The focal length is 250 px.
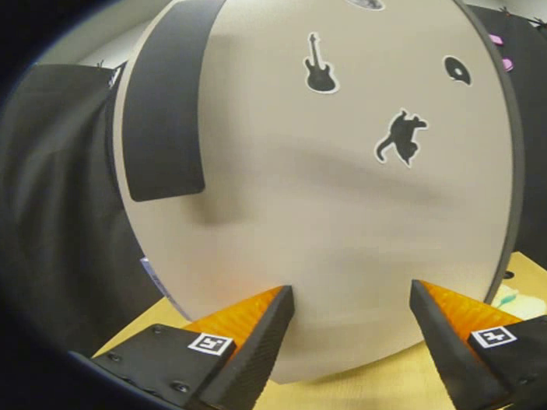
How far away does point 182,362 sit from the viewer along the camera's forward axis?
2.64 inches

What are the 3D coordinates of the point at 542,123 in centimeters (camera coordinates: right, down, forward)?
(82.9, -32.1, 42.6)

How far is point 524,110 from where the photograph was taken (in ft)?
1.480

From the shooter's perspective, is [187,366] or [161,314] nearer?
[187,366]

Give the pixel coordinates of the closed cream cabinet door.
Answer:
[326, 224]

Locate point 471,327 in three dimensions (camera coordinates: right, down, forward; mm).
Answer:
(78, 62, 71)

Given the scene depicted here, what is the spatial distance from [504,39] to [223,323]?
1.058 metres

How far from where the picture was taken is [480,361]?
0.047 meters

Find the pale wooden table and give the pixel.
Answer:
(357, 399)

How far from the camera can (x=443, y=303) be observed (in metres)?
0.101

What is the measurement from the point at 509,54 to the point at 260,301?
99.7 cm

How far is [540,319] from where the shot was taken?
0.048m

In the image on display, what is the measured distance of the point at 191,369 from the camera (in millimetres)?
64

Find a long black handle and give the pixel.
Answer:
(166, 99)

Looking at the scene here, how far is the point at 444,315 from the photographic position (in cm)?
8.9

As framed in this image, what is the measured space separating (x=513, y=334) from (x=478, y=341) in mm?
15

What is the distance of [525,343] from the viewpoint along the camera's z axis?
41 mm

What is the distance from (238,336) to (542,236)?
3.301 ft

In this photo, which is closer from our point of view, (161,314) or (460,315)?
(460,315)
